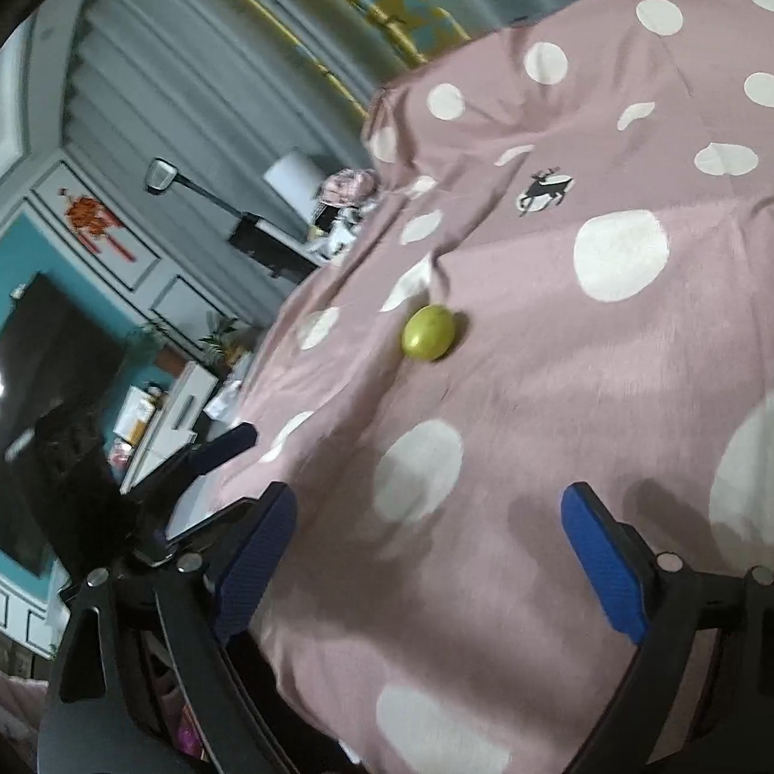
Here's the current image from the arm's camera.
Q1. If detections are sorted by top-left-origin y in descending order, which comes first, the green round fruit at (x=429, y=332) or the white cylinder at (x=293, y=176)?
A1. the green round fruit

Q2. To set a cup down as far from the pink cloth at (x=602, y=178) as possible, which side of the image should it go on, left or right?
A2. left

Q3. If the only one of the green round fruit at (x=429, y=332) and the white cylinder at (x=293, y=176) left unmoved is the one nearest the lens, is the white cylinder at (x=293, y=176) left unmoved?
A3. no

